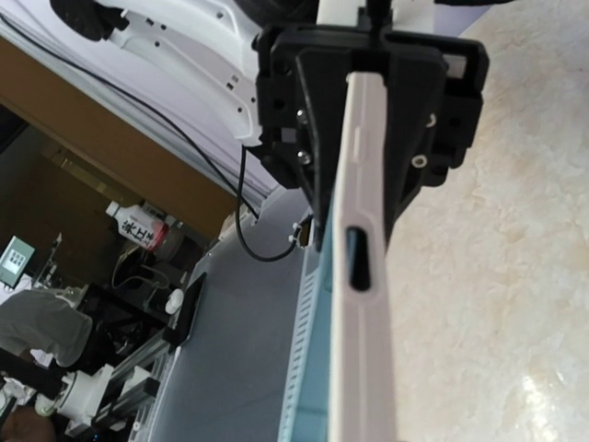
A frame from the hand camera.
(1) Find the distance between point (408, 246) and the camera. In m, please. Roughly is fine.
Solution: 0.44 m.
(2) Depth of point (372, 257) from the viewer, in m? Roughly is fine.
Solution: 0.10 m.
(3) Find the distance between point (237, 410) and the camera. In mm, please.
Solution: 520 mm.
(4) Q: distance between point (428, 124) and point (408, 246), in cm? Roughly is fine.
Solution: 27 cm.
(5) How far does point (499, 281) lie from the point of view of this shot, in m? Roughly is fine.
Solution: 0.32 m.
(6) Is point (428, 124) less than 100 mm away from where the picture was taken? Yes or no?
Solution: No.
